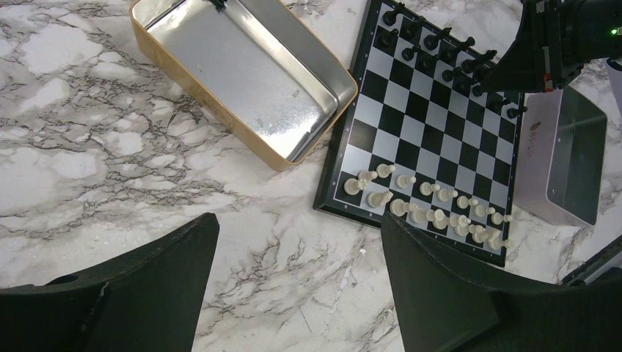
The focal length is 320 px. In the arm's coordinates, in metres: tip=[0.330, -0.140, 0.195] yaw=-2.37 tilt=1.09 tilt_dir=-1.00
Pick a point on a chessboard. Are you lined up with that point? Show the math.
Chessboard: pixel (422, 125)
Going straight down, the gripper lands at: (239, 229)
Offset right in the image ~ 0.215 m
Offset up in the image ~ 0.129 m
Image right, in the arm's axes = (cos(yaw), sin(yaw)) = (cos(-2.37), sin(-2.37)) = (-0.717, -0.697)
Image up, in the arm's axes = (-sin(yaw), cos(yaw)) = (0.697, -0.717)
Move = offset right * image right + offset up * image up = 0.215 * (-0.717, -0.697) + 0.129 * (0.697, -0.717) = (-0.064, -0.242) m
New position = tip + move = (0.330, -0.140) + (-0.064, -0.242) = (0.266, -0.382) m
Distance to move = sqrt((-0.064)**2 + (-0.242)**2) = 0.250 m
Lined up (within 0.02 m)? 0.250 >= 0.02, so no
